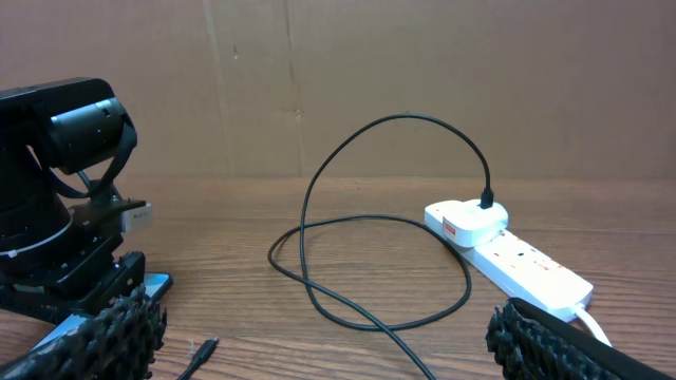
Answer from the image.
- Depth of the spot at (223, 41) from the viewer?
- 0.577 meters
- I need the depth offset of the spot at (50, 264) relative to the spot at (66, 348), please.
- 0.208 meters
- Depth to the spot at (213, 68), please.
- 0.598 meters
